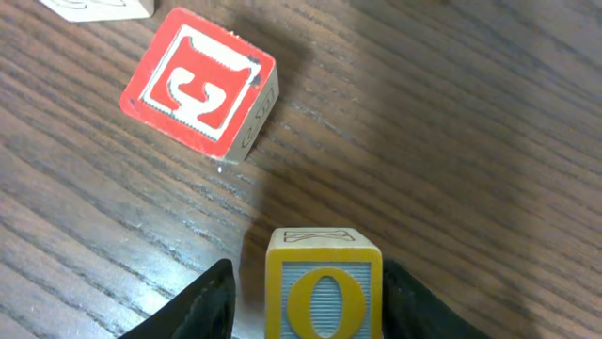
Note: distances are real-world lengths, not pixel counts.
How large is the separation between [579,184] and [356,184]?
8.3 centimetres

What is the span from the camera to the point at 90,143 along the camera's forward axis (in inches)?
4.10

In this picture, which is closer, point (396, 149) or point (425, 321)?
point (425, 321)

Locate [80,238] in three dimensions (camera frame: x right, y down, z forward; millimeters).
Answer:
(-76, 23, 103)

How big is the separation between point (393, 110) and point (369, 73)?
0.052 feet

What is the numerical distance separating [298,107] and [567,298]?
119 mm

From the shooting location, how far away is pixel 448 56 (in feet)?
0.36

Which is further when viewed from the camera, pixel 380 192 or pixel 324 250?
pixel 380 192

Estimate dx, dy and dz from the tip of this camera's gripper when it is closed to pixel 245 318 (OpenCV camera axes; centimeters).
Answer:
(-1.9, 1.8, 1.0)

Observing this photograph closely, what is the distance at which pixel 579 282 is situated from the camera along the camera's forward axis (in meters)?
0.11

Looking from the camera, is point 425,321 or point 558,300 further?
point 558,300

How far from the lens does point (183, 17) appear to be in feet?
0.25

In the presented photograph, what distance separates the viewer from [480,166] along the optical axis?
0.11m

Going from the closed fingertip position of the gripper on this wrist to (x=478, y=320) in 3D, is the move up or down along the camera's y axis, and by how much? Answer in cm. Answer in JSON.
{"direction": "down", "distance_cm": 2.0}

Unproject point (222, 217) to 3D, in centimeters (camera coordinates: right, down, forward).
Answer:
(-2.8, 1.6, 10.5)

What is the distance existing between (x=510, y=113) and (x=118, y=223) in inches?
5.69

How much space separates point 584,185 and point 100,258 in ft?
0.57

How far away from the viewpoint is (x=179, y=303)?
2.66 inches

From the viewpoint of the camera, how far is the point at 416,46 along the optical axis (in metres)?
0.11

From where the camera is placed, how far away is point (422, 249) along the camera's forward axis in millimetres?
108

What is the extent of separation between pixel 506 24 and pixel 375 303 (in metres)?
0.11

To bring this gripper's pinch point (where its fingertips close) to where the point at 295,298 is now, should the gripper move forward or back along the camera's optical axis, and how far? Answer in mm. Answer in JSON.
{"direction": "back", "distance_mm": 23}

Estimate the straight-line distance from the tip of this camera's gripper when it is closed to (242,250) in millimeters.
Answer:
23

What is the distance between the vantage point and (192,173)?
105 millimetres

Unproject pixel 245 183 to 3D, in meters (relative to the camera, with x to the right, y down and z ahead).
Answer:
(-0.020, 0.005, 0.106)
